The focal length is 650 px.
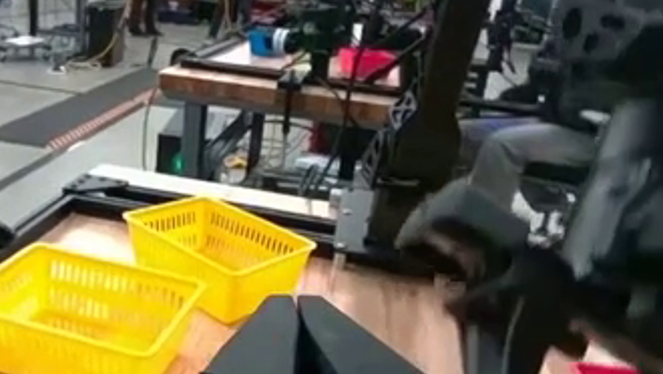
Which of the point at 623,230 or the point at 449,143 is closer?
the point at 623,230

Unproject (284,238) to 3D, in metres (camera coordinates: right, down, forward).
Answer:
(-0.047, 0.050, 0.629)

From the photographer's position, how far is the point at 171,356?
18.92 inches

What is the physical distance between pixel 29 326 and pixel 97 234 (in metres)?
0.27

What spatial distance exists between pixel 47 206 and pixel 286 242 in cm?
28.0

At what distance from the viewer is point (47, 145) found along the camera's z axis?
3493 millimetres

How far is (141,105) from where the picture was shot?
4.49 meters

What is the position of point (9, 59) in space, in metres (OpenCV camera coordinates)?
(-2.683, -1.068, 5.150)

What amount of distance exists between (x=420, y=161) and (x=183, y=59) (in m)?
1.34

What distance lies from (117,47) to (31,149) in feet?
7.09

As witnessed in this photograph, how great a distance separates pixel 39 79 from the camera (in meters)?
4.75

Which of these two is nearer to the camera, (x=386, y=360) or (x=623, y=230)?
(x=386, y=360)

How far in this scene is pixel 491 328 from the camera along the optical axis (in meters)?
0.28

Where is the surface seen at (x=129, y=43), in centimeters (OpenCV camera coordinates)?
(-174.0, -123.5, 546.6)

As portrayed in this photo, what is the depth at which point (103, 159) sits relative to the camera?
3379mm

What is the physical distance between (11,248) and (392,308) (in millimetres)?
372

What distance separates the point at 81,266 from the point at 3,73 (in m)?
4.96

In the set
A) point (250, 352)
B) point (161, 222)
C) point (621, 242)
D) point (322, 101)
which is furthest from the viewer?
point (322, 101)

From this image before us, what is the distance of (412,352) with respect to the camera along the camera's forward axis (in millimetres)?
568

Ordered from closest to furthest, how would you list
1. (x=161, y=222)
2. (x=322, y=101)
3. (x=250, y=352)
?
1. (x=250, y=352)
2. (x=161, y=222)
3. (x=322, y=101)

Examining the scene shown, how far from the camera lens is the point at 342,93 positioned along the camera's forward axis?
174.1 cm

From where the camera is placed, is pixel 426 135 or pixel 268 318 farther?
pixel 426 135

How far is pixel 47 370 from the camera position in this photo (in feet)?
1.41
